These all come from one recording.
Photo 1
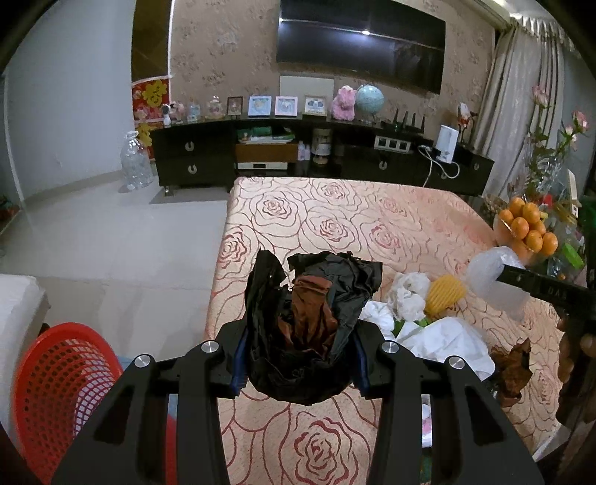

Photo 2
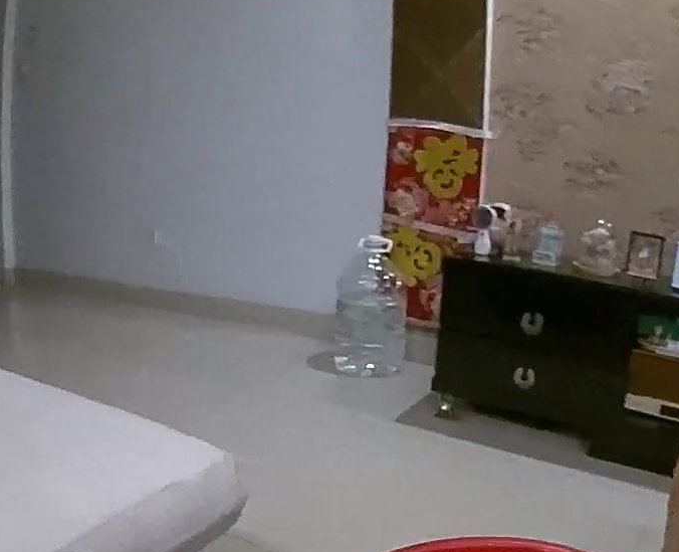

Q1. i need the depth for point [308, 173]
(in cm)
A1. ~226.7 cm.

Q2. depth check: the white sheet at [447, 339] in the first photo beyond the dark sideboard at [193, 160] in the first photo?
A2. Nope.

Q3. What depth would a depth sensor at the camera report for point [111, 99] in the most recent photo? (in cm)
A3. ~274.3 cm.

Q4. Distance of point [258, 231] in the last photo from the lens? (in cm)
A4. ~242.1 cm.

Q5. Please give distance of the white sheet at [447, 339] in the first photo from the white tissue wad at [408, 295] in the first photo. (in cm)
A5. ~6.9 cm.

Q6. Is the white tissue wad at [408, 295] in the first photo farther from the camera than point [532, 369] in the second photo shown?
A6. Nope.

